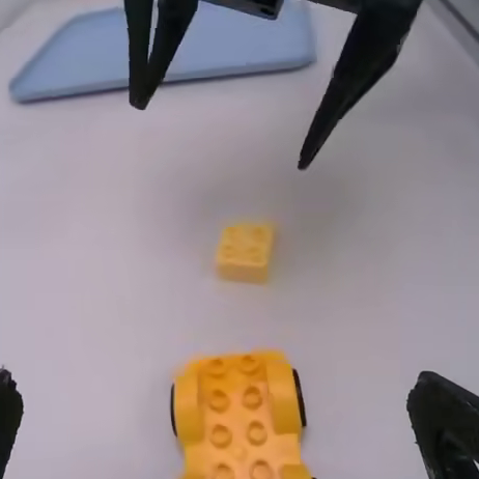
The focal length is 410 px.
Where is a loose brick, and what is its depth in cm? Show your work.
Position in the image: (246, 253)
Edges: (241, 281), (248, 223)
Size in pixels = √((248 − 241)² + (281 − 223)²) = 58 px
Physical size ≈ 3.8 cm
Distance = focal length × physical size / size in pixels = 410 × 3.8 / 58 = 26.9 cm
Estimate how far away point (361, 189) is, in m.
0.299
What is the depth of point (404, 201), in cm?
28.4
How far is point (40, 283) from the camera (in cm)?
28.5
